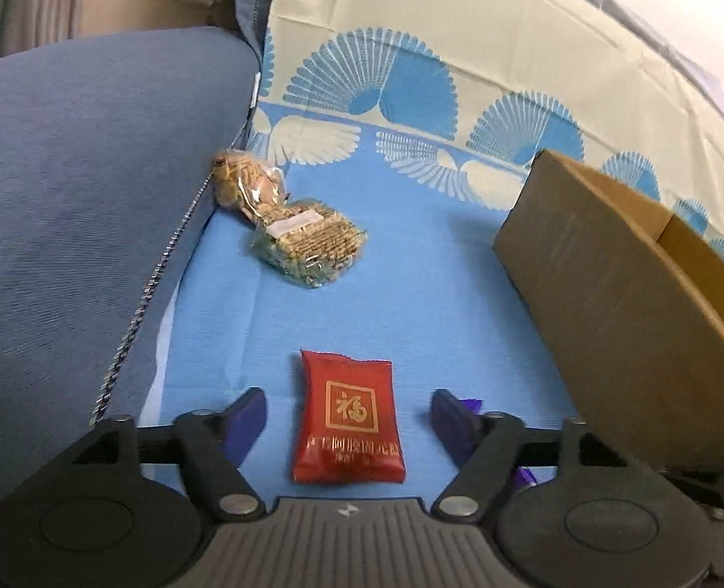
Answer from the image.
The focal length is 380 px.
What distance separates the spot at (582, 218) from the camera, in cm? 26.5 centimeters
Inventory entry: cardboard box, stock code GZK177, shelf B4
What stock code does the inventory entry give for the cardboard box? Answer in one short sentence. The cardboard box's stock code is GZK177.
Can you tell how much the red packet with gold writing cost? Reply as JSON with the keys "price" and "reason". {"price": null, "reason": "I can't tell the price from the photo"}
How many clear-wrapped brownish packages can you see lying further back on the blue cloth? Two packages
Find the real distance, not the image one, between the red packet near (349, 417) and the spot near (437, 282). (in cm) 18.1 centimeters
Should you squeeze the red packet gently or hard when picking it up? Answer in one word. Gently
